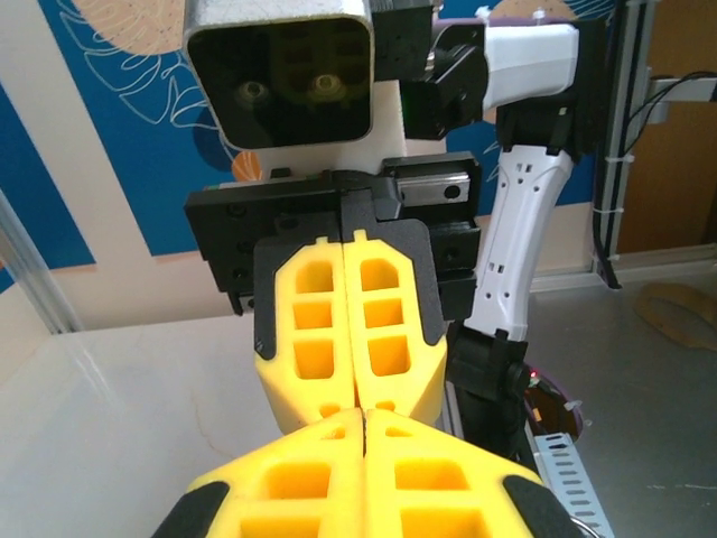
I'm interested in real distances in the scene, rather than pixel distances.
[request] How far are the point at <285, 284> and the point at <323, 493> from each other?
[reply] 6.2 cm
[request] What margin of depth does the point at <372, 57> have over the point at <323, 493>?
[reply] 3.4 cm
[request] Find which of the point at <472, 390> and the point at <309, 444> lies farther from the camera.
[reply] the point at <472, 390>
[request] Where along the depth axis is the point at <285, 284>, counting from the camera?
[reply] 12.3 cm
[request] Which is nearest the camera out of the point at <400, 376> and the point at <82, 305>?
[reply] the point at <400, 376>
